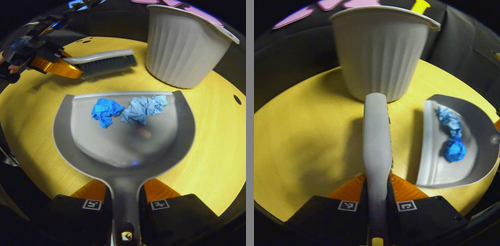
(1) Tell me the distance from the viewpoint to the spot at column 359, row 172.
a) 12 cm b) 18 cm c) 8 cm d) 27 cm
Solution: b
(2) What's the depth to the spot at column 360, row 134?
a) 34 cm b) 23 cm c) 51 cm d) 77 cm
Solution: b
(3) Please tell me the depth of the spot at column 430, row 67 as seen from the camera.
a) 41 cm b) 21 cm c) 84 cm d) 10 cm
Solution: a
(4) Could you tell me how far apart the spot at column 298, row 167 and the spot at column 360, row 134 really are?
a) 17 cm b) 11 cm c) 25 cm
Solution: a
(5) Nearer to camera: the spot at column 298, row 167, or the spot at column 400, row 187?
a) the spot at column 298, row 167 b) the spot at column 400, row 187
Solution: b
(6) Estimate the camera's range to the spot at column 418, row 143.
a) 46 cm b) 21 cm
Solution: b
